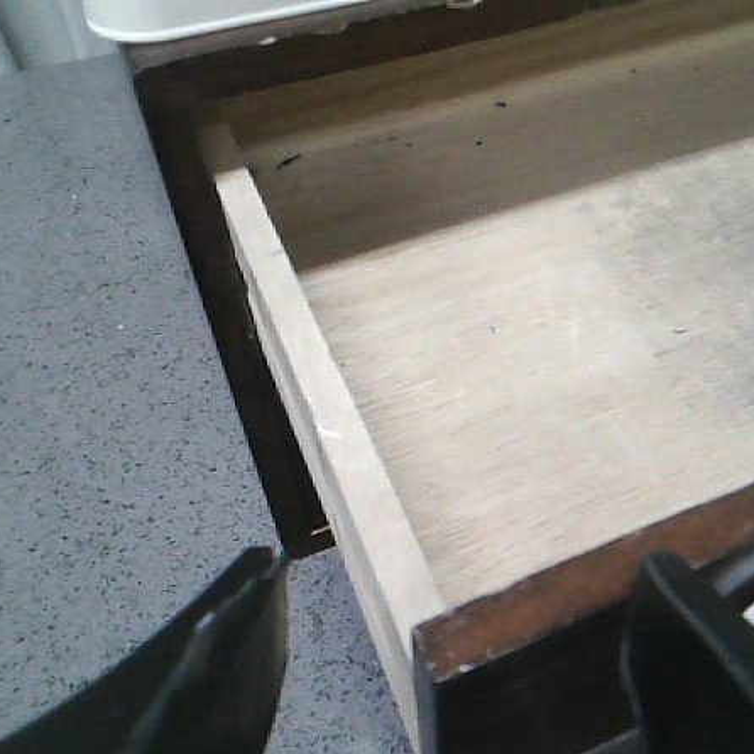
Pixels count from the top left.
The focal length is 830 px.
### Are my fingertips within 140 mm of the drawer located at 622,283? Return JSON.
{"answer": false}

